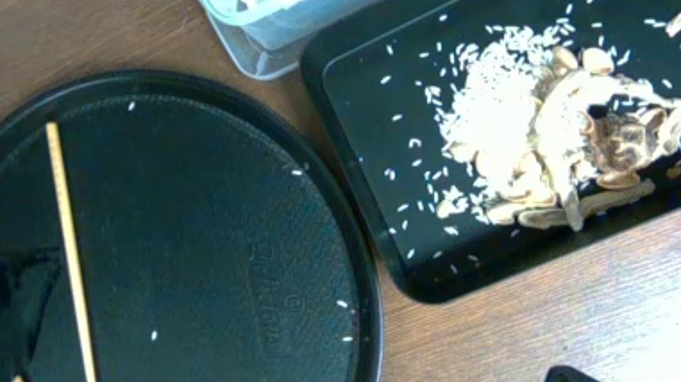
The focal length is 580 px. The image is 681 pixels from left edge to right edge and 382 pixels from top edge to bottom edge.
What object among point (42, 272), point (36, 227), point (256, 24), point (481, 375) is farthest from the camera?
point (36, 227)

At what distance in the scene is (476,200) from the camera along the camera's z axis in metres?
0.396

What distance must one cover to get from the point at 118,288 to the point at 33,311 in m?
0.109

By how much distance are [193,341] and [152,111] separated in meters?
0.173

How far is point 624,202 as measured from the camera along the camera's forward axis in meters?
0.384

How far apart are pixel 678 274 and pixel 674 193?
49 millimetres

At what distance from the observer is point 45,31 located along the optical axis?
1.442 feet

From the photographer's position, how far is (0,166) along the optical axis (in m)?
0.433

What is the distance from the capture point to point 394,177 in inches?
15.87

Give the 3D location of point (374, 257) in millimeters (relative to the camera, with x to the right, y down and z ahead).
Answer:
(21, 45, 403)

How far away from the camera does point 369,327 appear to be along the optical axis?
390 mm

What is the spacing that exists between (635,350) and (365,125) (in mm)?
218

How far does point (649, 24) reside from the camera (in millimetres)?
392

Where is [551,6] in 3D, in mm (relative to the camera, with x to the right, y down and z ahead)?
(136, -121, 398)

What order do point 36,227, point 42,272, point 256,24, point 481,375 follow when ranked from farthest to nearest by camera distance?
1. point 36,227
2. point 481,375
3. point 256,24
4. point 42,272

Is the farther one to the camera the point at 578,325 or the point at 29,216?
the point at 29,216

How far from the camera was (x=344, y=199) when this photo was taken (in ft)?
1.295

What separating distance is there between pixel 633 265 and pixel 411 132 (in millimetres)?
158

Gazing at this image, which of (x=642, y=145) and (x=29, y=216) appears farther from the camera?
(x=29, y=216)

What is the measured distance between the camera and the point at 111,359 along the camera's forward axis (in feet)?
1.372

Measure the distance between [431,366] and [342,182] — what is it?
136 millimetres

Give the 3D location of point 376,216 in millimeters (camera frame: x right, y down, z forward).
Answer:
(22, 17, 400)
